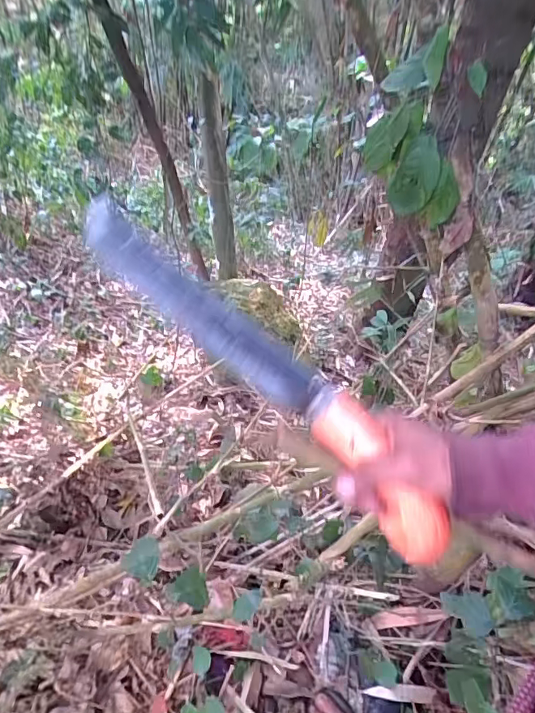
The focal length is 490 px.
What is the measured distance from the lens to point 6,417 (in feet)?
6.892

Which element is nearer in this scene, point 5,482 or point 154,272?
point 154,272

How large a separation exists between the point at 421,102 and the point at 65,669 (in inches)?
55.51

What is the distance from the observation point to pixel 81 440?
1.601 metres

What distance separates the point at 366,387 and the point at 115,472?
858 millimetres

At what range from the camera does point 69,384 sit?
2.651 metres

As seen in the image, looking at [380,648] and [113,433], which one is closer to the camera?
[380,648]

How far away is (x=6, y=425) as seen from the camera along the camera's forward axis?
6.769 ft

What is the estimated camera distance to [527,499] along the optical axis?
1.127 ft

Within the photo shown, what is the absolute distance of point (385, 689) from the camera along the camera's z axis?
0.974 m

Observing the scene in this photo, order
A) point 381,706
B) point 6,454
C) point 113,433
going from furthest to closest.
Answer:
1. point 6,454
2. point 113,433
3. point 381,706

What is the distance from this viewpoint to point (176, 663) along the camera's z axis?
108.5 centimetres

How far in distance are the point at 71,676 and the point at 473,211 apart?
4.322 ft

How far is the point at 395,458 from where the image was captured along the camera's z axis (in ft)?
1.191

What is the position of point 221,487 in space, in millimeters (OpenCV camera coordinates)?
(-145, 415, 1570)

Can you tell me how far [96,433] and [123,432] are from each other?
13.7 cm

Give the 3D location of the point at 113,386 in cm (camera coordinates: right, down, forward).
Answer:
(-75.6, 14.9, 242.4)

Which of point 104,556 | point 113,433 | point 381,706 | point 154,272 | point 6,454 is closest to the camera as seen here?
point 154,272

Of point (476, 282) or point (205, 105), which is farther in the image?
point (205, 105)

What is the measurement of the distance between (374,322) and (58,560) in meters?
1.925

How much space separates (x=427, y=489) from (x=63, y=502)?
1437 millimetres

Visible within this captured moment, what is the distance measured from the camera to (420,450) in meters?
0.361

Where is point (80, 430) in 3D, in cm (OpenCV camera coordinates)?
(-60.5, 24.0, 160.4)
